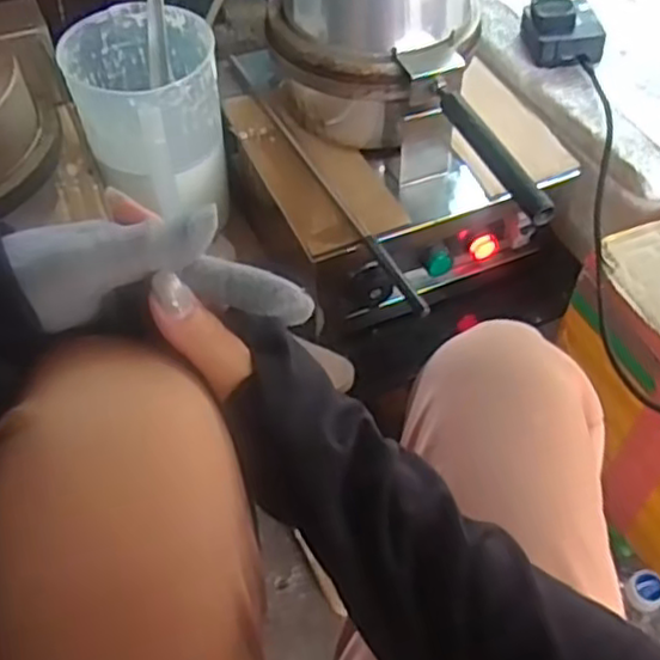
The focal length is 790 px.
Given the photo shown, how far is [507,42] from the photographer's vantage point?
844mm

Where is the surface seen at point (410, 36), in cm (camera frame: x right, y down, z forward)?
(7.0, -25.4, 67.3)

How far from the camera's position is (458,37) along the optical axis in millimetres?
667

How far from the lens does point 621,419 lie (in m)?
0.693

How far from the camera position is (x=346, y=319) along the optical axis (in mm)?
732

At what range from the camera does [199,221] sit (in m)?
0.314

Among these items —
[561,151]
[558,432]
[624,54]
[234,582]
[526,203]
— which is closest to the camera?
[234,582]

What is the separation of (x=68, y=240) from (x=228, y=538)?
13.0 centimetres

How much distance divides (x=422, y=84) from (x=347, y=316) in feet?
0.712

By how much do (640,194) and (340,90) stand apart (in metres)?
0.285

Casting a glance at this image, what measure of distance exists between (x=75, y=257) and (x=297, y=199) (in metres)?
0.409

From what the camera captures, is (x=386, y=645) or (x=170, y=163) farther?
(x=170, y=163)

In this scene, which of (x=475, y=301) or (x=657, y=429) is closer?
(x=657, y=429)

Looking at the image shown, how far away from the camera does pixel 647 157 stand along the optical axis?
69.6 cm

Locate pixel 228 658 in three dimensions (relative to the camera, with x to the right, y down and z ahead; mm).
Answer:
(-38, 125, 309)

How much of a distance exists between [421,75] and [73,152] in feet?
1.139

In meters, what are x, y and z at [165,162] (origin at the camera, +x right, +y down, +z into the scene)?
(-0.140, -0.143, 0.677)

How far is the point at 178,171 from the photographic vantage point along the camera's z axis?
71.2cm

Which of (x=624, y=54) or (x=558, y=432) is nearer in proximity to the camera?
(x=558, y=432)

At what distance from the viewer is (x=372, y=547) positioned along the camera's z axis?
32.4cm

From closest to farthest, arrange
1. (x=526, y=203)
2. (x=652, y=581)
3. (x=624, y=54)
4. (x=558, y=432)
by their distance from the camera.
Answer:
1. (x=558, y=432)
2. (x=526, y=203)
3. (x=652, y=581)
4. (x=624, y=54)

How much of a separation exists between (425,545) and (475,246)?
0.467 metres

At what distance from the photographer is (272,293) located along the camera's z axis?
0.327 meters
